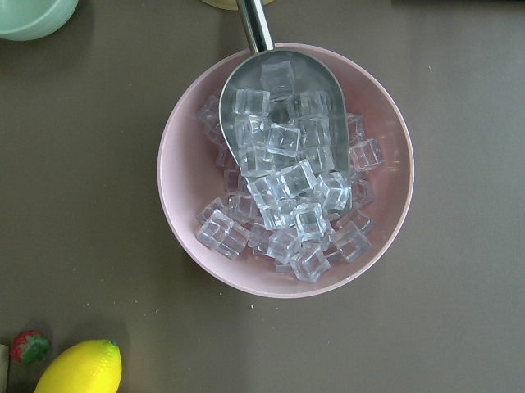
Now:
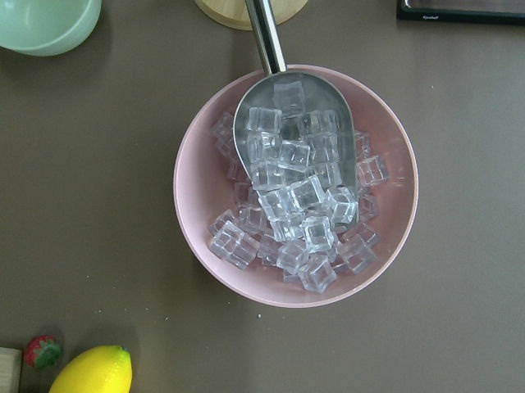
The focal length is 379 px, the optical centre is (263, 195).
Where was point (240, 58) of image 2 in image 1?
[228, 39]
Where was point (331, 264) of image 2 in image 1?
[324, 253]
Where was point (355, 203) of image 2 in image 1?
[348, 188]
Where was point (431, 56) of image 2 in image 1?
[427, 35]
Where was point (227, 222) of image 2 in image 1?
[215, 210]
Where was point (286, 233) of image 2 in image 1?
[277, 221]
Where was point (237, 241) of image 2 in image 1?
[226, 231]
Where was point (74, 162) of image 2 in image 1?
[57, 151]
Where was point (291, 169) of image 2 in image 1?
[281, 154]
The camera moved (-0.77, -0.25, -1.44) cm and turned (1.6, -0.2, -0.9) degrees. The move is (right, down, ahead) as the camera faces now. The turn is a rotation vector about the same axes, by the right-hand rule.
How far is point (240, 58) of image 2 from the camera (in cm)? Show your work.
Same point in image 1: (228, 39)
Lens distortion: small
Corrected for the turn = (228, 39) rotated by (-1.6, 0.2, 0.9) degrees = (232, 51)
Parallax in x = 232 - 240 = -8 px, too small to triangulate
Estimated depth ≈ 41.9 cm
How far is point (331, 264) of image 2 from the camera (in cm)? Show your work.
Same point in image 1: (324, 253)
Lens distortion: small
Corrected for the turn = (324, 253) rotated by (-1.6, 0.2, 0.9) degrees = (325, 265)
Parallax in x = 325 - 331 = -6 px, too small to triangulate
Estimated depth ≈ 33.0 cm
